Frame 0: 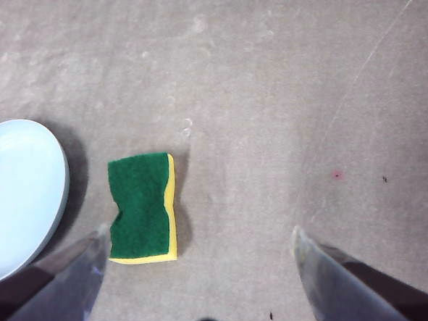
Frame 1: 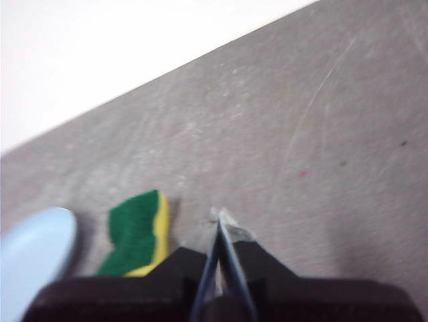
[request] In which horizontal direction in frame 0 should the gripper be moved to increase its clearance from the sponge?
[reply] right
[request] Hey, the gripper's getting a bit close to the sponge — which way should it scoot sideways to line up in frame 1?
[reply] left
